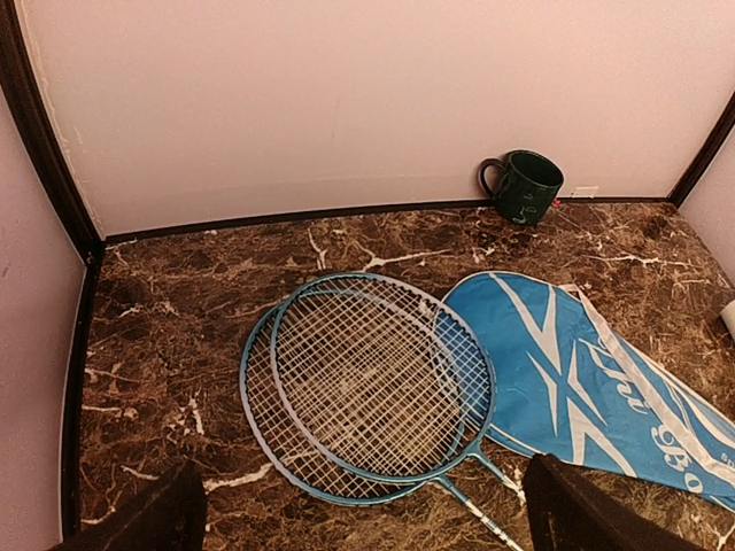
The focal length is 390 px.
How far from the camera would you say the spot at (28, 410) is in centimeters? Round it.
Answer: 29 centimetres
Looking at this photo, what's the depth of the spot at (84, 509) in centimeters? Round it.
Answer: 26 centimetres
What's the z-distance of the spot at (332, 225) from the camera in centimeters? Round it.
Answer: 52 centimetres
